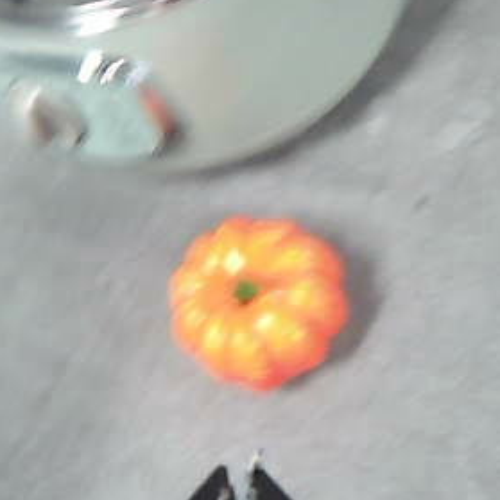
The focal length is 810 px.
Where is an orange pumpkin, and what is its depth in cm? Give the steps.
Pixel: (257, 301)
Endpoints: (185, 258), (329, 344)
Size in pixels = sqrt((329 - 185)^2 + (344 - 258)^2) = 168 px
Real size: about 8.0 cm
Depth = focal length * real size / size in pixels = 810 * 8.0 / 168 = 38.6 cm
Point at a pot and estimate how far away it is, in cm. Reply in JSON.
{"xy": [181, 36], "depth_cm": 33.4}
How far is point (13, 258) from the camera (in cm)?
47.4
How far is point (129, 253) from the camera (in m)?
0.453
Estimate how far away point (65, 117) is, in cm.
37.9
